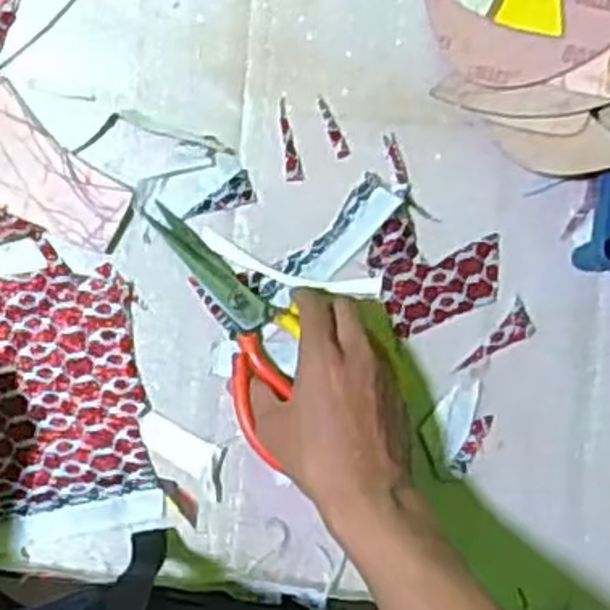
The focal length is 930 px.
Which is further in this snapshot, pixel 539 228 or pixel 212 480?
pixel 539 228

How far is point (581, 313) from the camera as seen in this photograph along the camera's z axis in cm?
68.6

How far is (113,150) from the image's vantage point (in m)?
0.616

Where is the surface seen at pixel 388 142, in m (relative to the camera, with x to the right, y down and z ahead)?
(0.055, -0.112, 0.663)

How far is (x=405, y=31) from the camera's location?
2.183 feet

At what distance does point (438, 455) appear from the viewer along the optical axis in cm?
65.7

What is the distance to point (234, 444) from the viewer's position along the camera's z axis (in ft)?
2.059

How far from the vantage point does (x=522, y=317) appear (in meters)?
0.677

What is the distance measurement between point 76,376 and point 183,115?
0.631ft

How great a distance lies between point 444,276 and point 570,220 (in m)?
0.101

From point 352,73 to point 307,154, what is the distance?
0.213 feet

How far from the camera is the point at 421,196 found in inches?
26.18

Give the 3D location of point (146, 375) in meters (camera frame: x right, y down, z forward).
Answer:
(-0.108, 0.047, 0.616)

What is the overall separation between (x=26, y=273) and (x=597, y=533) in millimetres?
437

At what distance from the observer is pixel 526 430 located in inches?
26.99

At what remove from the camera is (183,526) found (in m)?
0.616

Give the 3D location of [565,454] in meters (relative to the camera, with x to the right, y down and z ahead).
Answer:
(0.180, 0.106, 0.683)

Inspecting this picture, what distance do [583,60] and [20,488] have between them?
454 millimetres

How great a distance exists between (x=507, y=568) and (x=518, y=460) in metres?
0.076
